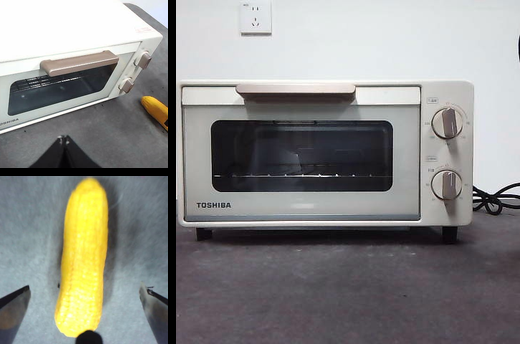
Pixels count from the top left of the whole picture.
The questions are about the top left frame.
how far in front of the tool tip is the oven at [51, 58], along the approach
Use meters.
0.202 m
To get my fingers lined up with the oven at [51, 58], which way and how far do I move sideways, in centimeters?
left 1.9 cm
